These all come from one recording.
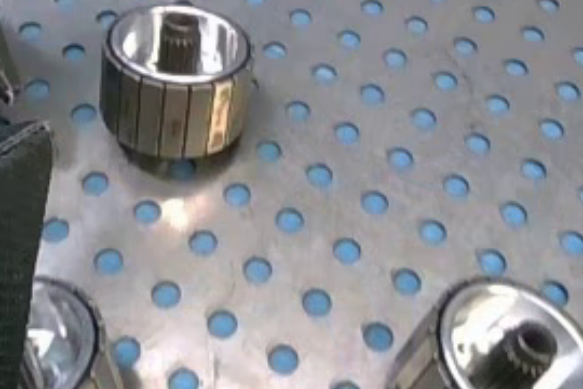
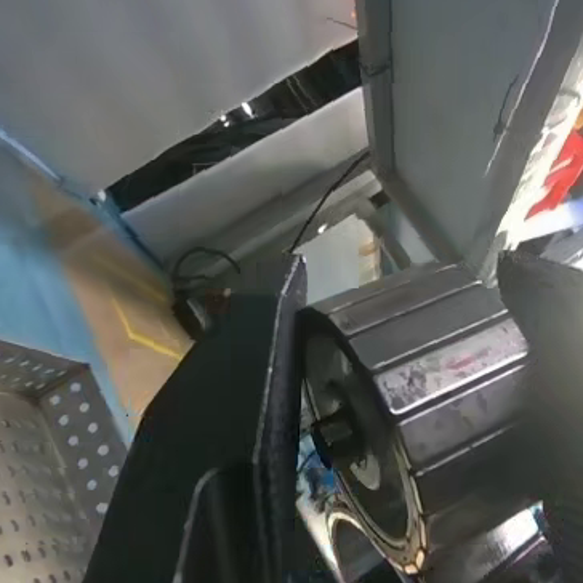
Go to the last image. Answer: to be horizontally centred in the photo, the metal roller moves left.
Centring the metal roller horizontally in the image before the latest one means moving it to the right.
